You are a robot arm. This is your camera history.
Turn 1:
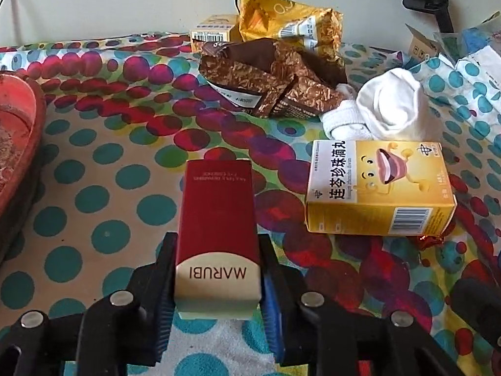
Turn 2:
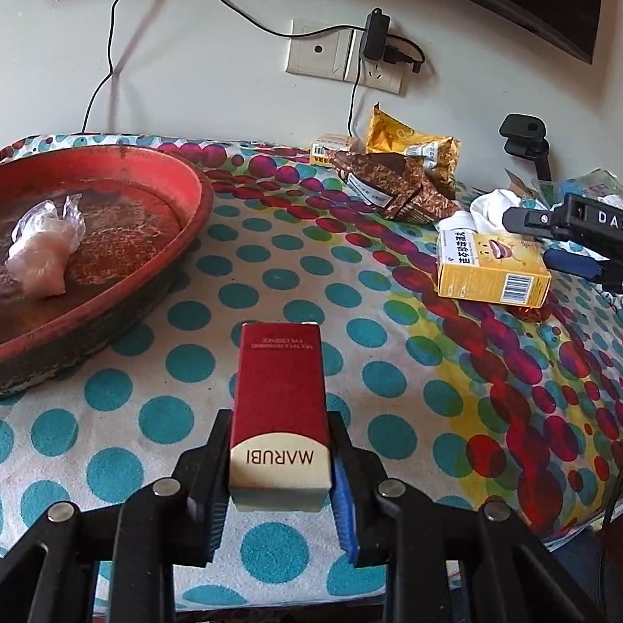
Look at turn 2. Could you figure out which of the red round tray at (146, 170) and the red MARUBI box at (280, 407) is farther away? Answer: the red round tray
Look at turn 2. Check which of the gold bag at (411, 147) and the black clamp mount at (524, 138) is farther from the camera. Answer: the black clamp mount
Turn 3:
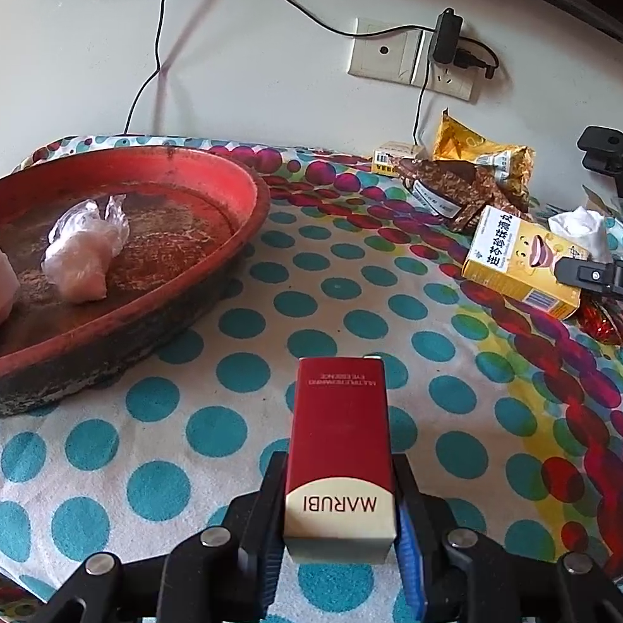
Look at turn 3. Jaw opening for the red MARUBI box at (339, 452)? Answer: 1.1in
